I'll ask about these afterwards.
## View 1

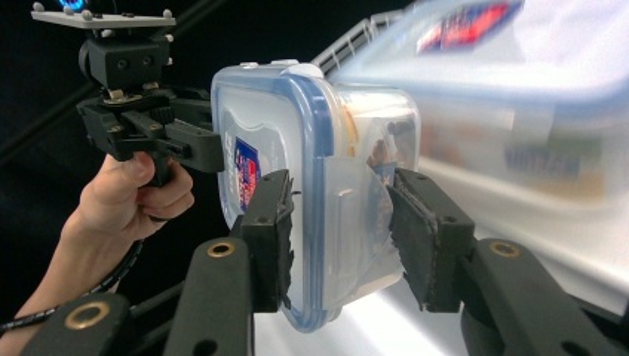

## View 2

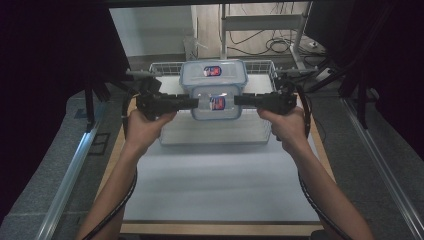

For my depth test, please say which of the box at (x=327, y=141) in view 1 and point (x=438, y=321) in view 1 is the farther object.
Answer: Point (x=438, y=321) in view 1, by depth.
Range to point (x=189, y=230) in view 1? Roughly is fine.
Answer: Maybe 1329 millimetres.
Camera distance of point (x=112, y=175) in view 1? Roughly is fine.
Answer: It's roughly 232 millimetres from the lens.
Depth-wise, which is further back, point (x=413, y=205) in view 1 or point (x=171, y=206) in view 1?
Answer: Point (x=171, y=206) in view 1 is the farther one.
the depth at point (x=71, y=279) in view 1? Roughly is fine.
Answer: Somewhere near 293 millimetres.
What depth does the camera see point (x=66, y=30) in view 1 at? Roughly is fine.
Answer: About 893 millimetres from the camera.
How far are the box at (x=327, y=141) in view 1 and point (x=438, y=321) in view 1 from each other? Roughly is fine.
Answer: Around 332 millimetres.
